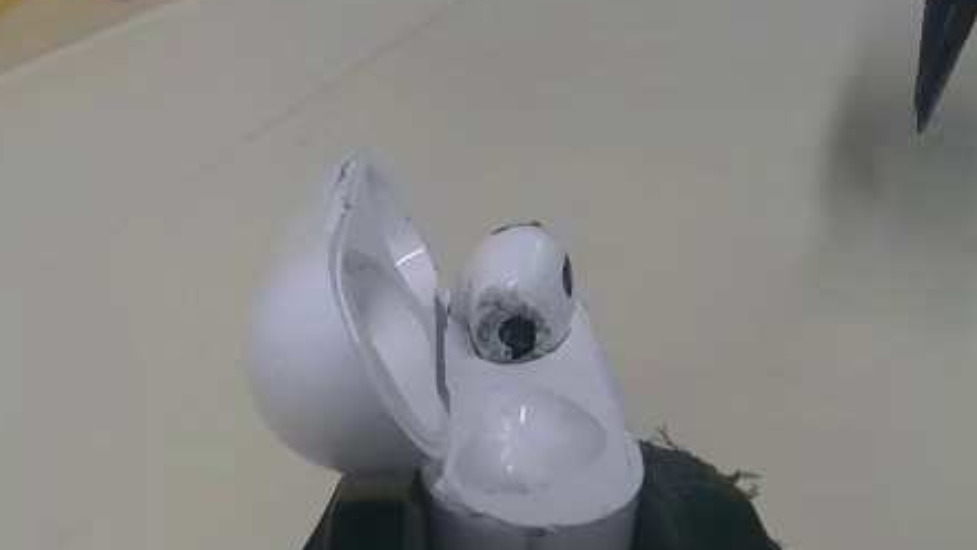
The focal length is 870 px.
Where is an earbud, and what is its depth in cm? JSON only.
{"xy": [515, 300], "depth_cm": 8.7}
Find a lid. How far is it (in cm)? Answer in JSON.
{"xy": [346, 327], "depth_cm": 7.0}
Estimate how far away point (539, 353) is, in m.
0.088
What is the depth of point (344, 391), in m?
0.072
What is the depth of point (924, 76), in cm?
24.1
